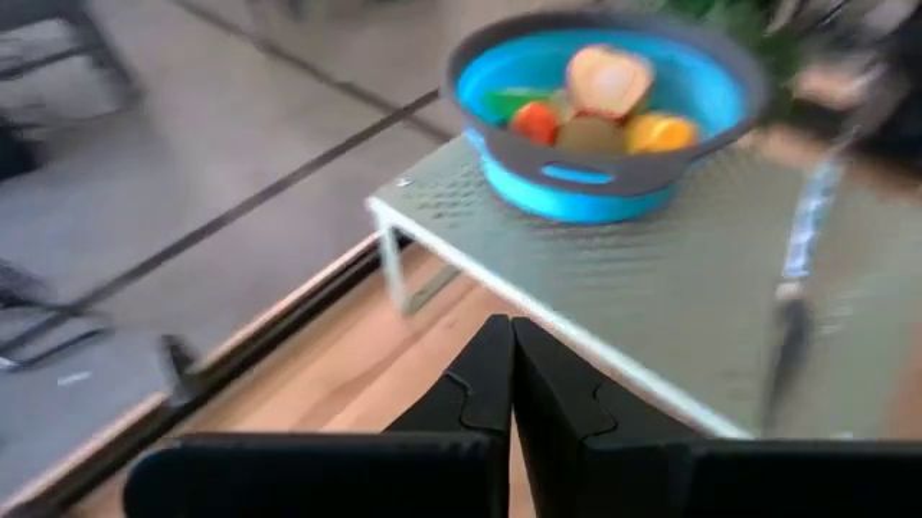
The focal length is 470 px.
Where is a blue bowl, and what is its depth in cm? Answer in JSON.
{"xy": [574, 187], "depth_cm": 21.9}
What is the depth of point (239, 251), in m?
1.710
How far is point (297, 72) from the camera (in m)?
2.614
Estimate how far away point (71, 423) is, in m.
1.284
